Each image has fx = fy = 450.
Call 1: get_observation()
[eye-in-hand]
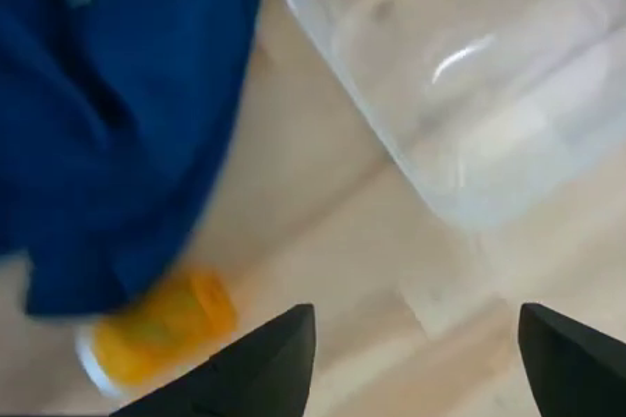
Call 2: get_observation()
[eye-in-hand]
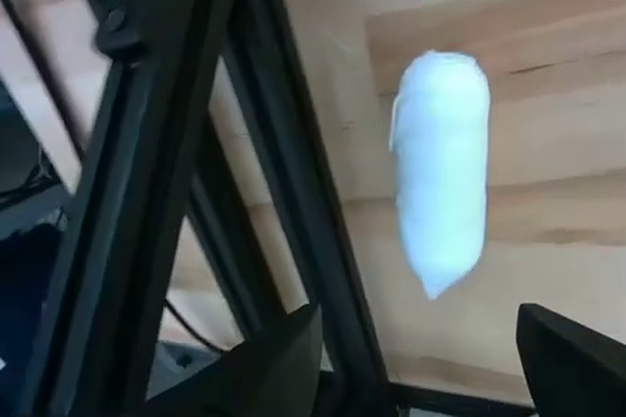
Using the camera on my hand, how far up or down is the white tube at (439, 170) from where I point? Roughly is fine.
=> Up by 3 cm.
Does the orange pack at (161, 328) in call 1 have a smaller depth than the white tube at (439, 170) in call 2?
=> No.
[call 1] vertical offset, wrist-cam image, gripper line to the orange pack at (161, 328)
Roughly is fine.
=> Down by 7 cm.
